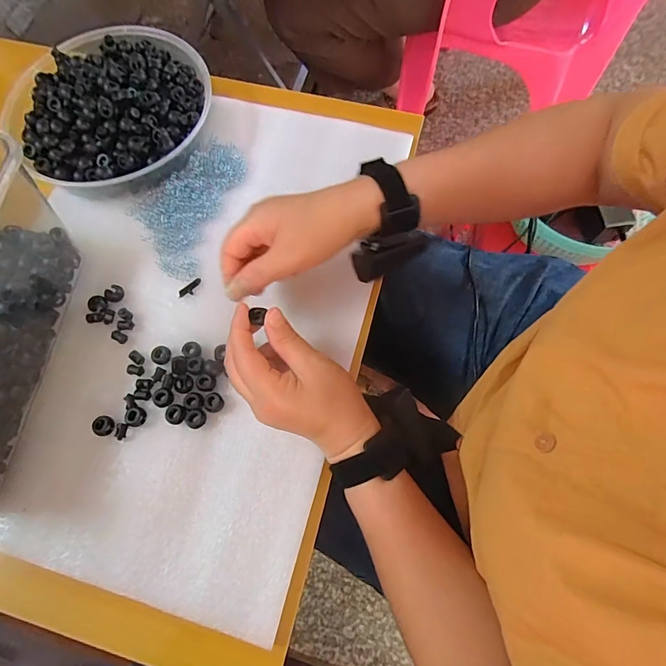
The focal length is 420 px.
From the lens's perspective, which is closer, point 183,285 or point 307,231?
point 307,231

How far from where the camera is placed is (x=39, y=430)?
37.9cm

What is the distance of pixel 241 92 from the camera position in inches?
19.96

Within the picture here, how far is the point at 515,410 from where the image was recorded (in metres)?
0.287

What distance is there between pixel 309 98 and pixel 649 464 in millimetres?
493

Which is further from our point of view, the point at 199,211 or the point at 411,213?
the point at 199,211

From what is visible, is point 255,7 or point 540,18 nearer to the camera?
point 540,18

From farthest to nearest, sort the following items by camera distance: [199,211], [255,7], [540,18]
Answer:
[255,7], [540,18], [199,211]

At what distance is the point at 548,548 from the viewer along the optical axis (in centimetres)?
21.2

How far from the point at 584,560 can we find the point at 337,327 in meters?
0.267

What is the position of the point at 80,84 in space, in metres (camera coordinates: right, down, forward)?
(-0.265, -0.261, 0.440)

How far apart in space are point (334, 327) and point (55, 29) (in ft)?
4.697

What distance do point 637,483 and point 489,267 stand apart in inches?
12.37

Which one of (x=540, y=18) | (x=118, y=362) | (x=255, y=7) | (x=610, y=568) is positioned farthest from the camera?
(x=255, y=7)

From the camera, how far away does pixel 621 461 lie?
0.747 ft

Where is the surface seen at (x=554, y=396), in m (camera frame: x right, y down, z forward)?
(0.141, 0.041, 0.268)

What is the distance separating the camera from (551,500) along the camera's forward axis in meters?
0.231

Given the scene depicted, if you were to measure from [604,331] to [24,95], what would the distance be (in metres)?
0.613

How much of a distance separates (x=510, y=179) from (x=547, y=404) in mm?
197

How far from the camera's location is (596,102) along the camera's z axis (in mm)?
342

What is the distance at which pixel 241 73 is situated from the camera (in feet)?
3.854

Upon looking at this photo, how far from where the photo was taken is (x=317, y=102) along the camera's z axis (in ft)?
1.663

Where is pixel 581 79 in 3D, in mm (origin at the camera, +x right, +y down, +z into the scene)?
(467, -475, 800)
